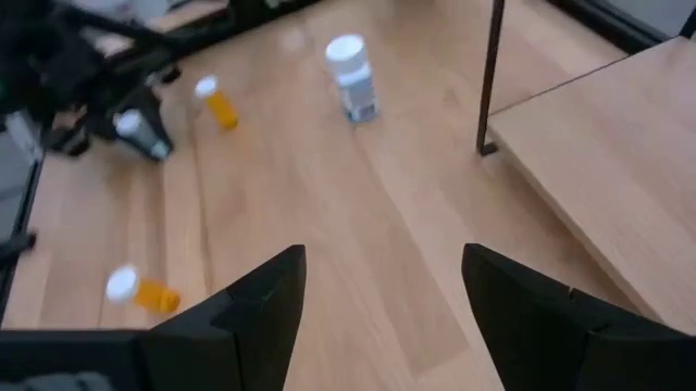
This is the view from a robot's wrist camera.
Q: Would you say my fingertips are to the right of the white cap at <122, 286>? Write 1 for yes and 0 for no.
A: 1
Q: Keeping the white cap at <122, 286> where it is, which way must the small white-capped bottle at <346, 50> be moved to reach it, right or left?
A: left
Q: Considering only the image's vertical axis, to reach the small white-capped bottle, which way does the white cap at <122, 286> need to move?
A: up
